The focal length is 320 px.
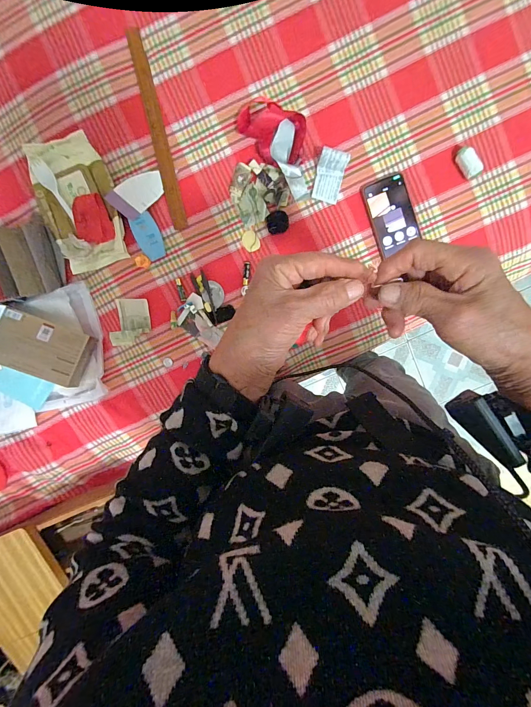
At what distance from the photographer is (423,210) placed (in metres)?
0.583

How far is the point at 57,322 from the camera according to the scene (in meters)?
0.579

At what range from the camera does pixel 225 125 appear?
569 mm

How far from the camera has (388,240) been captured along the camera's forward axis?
0.586 metres

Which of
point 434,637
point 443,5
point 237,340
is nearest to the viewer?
point 434,637

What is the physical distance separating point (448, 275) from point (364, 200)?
41.1cm

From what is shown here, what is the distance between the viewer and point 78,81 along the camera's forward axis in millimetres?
562

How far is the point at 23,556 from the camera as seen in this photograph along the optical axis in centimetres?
59.1

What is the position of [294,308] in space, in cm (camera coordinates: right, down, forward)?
(2.3, -3.5, 24.6)

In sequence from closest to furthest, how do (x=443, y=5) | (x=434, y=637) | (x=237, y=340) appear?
(x=434, y=637) < (x=237, y=340) < (x=443, y=5)

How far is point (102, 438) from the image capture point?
2.109ft

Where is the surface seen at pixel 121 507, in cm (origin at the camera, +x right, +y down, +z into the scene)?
(-12.5, 13.5, 27.4)

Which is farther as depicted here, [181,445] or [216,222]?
[216,222]

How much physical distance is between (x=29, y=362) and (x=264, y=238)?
1.578 feet

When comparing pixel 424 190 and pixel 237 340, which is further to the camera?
pixel 424 190

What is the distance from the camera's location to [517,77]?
553mm

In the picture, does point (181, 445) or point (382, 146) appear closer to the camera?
point (181, 445)

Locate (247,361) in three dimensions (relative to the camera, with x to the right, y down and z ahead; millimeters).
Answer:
(-15, 7, 262)

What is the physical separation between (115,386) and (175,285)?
0.233m

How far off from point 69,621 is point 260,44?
2.641 feet

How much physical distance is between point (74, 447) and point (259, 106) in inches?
29.36

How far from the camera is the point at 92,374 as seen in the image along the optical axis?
613 mm

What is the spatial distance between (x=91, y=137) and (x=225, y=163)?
238 millimetres
